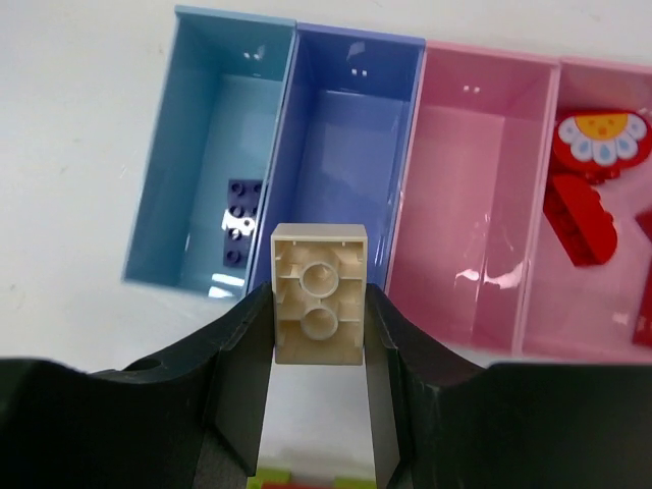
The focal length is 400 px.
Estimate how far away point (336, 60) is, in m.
0.252
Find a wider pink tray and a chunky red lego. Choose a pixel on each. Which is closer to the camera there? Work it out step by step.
Wider pink tray: pixel (483, 274), depth ≈ 27.7 cm
Chunky red lego: pixel (583, 224), depth ≈ 24.6 cm
Comparison: 24.6 < 27.7
Closer: chunky red lego
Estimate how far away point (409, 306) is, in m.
0.281
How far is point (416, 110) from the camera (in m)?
0.222
